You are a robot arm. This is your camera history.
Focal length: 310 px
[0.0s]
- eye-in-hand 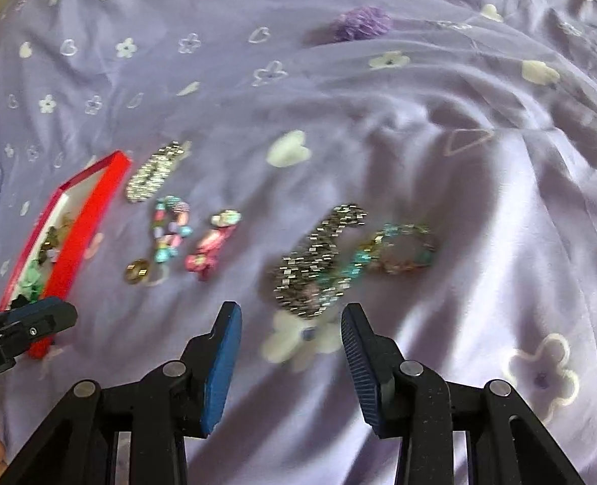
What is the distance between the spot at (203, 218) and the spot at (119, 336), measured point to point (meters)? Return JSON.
{"result_m": 0.114}
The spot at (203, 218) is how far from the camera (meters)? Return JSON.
{"result_m": 0.242}
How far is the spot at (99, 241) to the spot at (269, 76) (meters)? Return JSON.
{"result_m": 0.273}
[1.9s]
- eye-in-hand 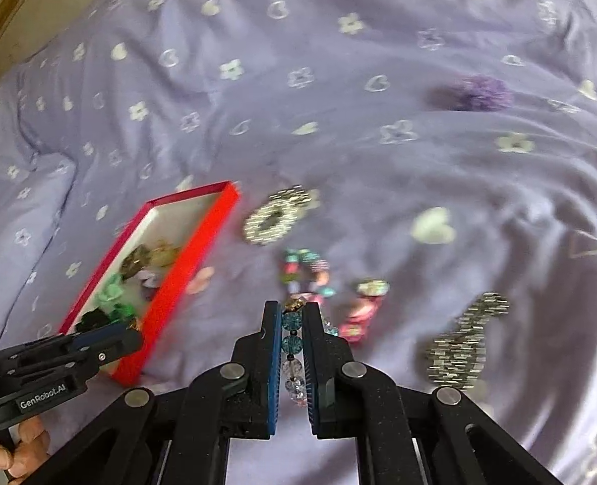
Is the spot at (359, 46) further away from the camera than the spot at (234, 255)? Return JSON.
{"result": true}
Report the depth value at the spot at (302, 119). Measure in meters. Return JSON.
{"result_m": 0.457}
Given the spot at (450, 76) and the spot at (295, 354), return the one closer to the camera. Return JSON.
{"result": "spot at (295, 354)"}
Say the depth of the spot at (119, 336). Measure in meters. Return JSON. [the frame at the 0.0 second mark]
{"result_m": 0.191}
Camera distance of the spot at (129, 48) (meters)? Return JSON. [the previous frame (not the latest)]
{"result_m": 0.453}
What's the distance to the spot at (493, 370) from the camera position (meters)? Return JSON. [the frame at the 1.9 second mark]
{"result_m": 0.149}
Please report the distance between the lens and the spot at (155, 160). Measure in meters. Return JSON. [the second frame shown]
{"result_m": 0.587}
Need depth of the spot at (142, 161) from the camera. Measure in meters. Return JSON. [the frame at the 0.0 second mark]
{"result_m": 0.358}
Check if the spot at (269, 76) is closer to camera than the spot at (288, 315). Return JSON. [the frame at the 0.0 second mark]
{"result": false}
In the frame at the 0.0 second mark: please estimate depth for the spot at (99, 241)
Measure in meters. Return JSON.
{"result_m": 0.295}
